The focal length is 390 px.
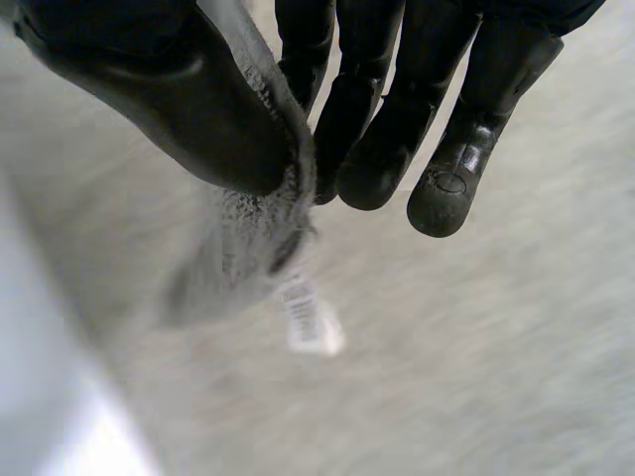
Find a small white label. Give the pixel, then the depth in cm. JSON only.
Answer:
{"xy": [309, 319], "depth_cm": 58.7}

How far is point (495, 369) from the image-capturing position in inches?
22.58

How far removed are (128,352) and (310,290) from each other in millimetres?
292

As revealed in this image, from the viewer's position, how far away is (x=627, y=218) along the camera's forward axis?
1.923 feet

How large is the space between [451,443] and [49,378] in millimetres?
562

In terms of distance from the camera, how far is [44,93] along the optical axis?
632 mm

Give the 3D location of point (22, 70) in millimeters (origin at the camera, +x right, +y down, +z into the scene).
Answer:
(-480, -270, 637)

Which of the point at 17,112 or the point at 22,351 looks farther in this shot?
the point at 17,112

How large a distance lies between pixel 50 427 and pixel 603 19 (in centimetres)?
96.8

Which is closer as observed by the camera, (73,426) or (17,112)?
(73,426)

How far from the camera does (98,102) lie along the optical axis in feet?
2.060

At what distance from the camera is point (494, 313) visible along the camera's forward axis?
1.903ft

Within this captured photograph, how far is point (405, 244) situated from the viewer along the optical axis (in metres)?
0.592

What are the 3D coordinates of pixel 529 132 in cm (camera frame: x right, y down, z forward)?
(33.3, -15.8, 60.0)

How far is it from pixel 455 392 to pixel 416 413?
0.217 ft

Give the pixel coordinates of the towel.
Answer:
(248, 238)

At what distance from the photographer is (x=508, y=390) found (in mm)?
571

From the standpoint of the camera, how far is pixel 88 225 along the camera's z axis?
610mm
